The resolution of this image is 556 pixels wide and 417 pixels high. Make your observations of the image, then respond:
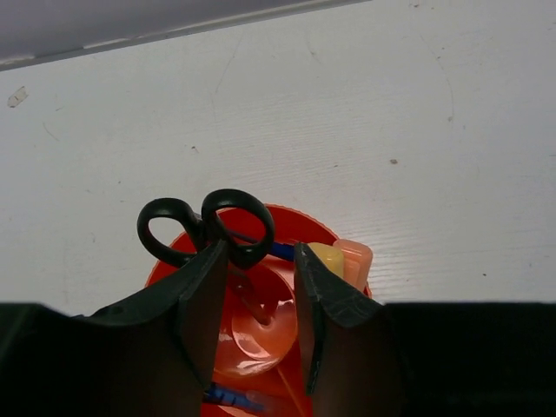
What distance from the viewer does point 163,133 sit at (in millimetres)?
383

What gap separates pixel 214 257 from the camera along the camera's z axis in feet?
0.40

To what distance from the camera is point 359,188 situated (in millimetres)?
326

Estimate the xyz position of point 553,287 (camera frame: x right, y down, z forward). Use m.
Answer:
(0.228, 0.061, 0.273)

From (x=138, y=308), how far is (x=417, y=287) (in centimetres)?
26.6

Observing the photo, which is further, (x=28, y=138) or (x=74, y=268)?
(x=28, y=138)

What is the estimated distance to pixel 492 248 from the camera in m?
0.29

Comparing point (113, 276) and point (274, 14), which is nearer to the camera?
point (113, 276)

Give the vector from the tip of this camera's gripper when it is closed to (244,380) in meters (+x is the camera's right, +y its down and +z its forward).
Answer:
(-0.011, 0.086, 0.056)

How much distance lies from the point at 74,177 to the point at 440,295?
392mm

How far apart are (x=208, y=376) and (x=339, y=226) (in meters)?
0.23

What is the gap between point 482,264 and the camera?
0.940 ft

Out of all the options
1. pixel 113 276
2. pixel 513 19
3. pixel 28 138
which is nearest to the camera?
pixel 113 276

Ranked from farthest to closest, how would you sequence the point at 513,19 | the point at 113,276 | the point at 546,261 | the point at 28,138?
the point at 28,138 → the point at 513,19 → the point at 113,276 → the point at 546,261

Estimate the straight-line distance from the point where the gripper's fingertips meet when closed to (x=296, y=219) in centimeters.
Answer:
8.3

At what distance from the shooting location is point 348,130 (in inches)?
13.73

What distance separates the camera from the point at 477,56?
35.6 centimetres

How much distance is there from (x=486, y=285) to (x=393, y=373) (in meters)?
0.30

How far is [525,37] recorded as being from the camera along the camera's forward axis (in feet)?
1.16

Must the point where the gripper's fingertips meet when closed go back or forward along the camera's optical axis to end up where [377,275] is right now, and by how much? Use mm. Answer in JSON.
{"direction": "forward", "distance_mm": 147}

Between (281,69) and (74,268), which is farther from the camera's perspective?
(281,69)

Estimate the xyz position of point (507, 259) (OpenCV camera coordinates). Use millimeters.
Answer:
(200, 40, 285)

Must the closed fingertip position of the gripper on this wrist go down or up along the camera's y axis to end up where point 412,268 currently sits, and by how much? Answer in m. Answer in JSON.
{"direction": "down", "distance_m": 0.033}

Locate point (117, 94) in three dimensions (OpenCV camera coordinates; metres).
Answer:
(-0.188, -0.144, 0.414)

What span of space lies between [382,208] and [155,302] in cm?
26.9

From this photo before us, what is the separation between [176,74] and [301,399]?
0.37 m

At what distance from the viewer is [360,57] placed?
1.237 feet
